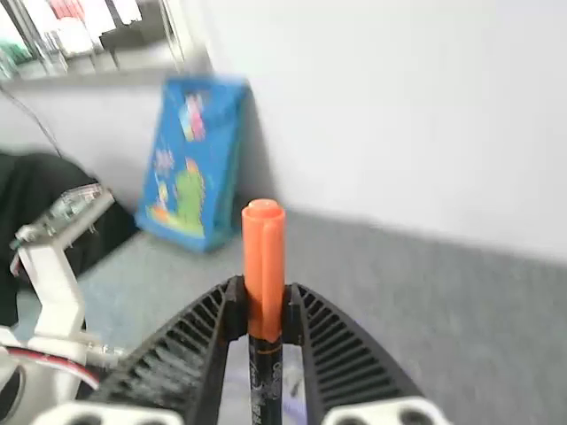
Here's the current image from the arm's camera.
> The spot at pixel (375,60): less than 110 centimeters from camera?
Yes.
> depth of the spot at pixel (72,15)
Around 102.6 centimeters.
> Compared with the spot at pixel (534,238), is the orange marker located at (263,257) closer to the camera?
Yes.
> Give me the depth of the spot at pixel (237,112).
Around 66.8 centimeters.
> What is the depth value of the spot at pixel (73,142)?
Around 131.8 centimeters.
